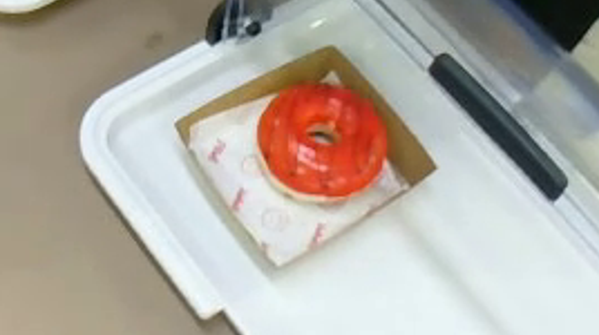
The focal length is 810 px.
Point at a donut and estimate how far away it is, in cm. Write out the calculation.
Pixel: (322, 137)
Opposite edges: (258, 141), (387, 141)
Size in the image = 387 - 258 = 129 px
True size ≈ 9.2 cm
Distance from the camera = focal length · true size / size in the image = 810 · 9.2 / 129 = 57.8 cm
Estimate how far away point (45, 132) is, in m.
0.575
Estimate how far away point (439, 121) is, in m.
0.620
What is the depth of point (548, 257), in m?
0.578
